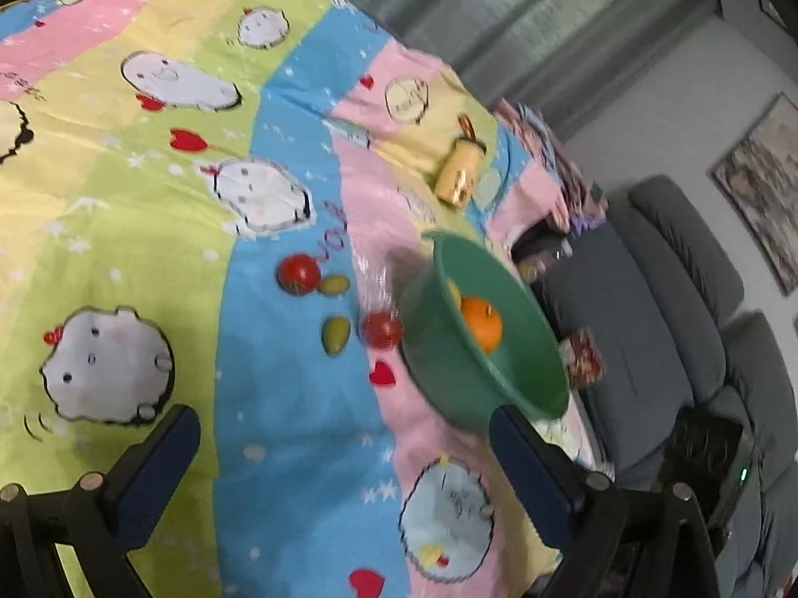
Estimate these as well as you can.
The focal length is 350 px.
Going by the photo, to move the shiny red tomato located at (298,274) to where the round green bowl located at (465,381) is, would you go right or left?
right

Does the shiny red tomato located at (298,274) measure wider than 3 inches? Reply YES or NO.
NO

Compared to the shiny red tomato located at (298,274), is the round green bowl located at (465,381) down or up on screen?
down

